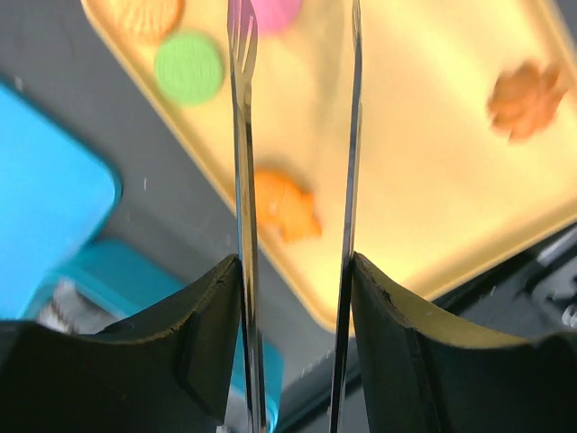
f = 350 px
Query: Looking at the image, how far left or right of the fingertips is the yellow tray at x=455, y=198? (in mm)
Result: Right 109 mm.
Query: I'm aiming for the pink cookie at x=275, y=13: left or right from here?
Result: Left.
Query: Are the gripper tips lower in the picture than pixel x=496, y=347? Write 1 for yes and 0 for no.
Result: 0.
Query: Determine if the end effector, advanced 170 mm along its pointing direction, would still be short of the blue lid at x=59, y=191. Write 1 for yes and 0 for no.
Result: 0
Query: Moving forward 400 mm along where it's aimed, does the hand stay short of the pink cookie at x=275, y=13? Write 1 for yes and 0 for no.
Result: 0
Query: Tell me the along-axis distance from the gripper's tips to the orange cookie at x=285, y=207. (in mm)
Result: About 73 mm.
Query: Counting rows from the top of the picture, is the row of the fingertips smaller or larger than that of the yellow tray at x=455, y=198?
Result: Larger.
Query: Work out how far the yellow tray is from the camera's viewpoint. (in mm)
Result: About 238 mm.
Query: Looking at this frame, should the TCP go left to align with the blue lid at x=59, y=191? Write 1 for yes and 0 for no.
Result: 1
